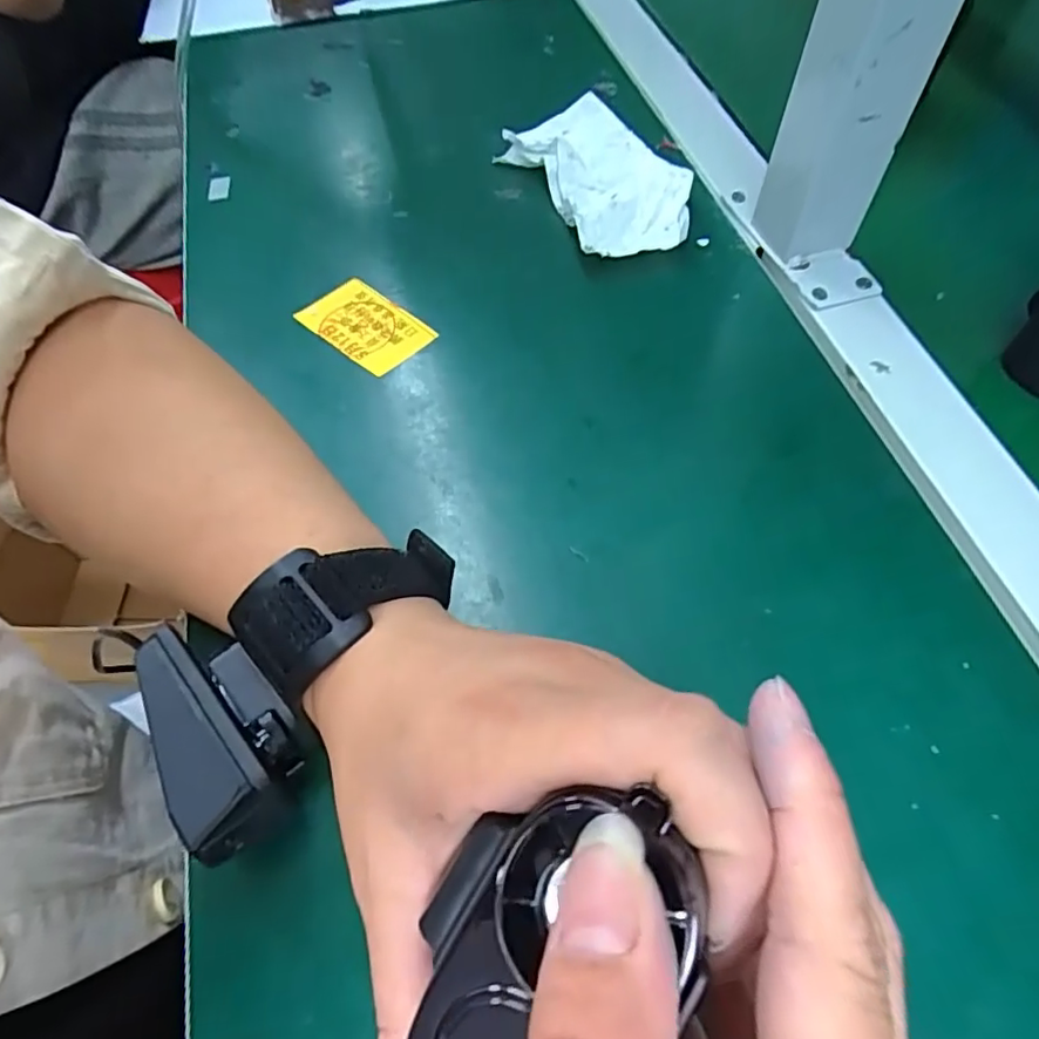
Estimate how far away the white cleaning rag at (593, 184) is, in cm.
36.7
